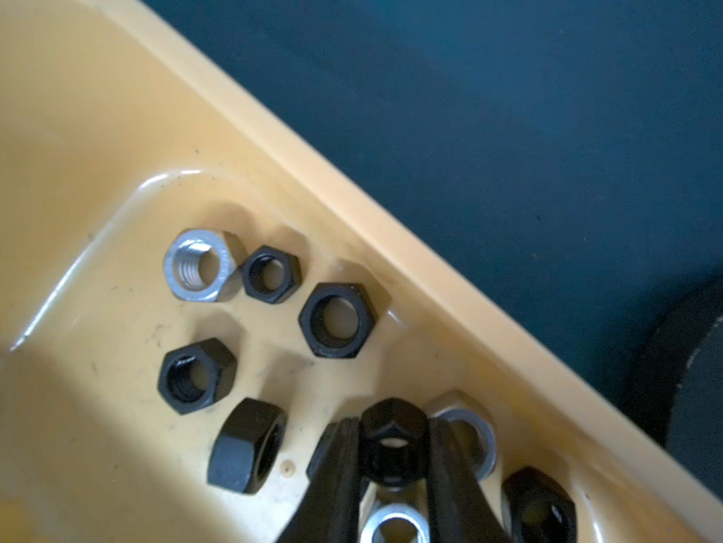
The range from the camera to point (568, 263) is 4.2 inches.
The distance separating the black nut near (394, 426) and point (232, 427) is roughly 1.9 inches.
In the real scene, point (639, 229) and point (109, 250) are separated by 7.9 inches, point to point.
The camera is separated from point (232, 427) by 3.7 inches.
